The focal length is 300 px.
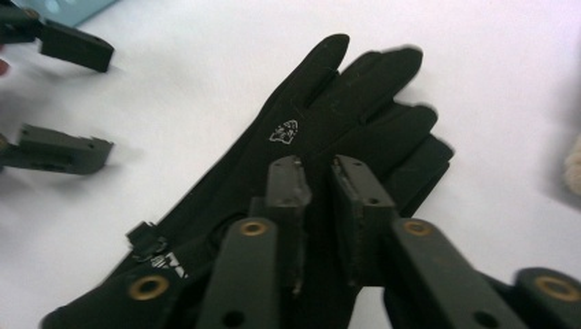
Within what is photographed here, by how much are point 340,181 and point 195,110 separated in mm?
140

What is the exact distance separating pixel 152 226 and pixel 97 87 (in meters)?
0.13

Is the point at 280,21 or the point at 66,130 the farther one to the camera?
the point at 280,21

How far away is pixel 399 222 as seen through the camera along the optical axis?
0.07 meters

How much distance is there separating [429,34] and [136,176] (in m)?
0.23

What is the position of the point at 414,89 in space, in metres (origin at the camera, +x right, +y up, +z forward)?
(0.080, 0.048, 0.192)

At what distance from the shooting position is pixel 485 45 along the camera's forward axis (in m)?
0.21

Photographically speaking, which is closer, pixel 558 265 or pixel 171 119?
pixel 558 265

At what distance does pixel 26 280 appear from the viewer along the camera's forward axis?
14.4 cm

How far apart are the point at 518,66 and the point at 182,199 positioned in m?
0.23

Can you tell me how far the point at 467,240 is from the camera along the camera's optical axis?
0.462ft

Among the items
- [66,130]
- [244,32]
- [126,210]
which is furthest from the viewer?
[244,32]

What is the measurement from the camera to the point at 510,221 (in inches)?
5.66

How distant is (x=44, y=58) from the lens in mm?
232

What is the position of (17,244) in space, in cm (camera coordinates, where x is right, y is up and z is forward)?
(-14.2, -4.2, 15.4)

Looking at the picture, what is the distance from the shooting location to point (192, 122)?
192mm

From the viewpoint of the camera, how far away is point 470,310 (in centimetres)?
4.5

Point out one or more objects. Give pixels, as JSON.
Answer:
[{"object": "top black glove", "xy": [343, 117]}]
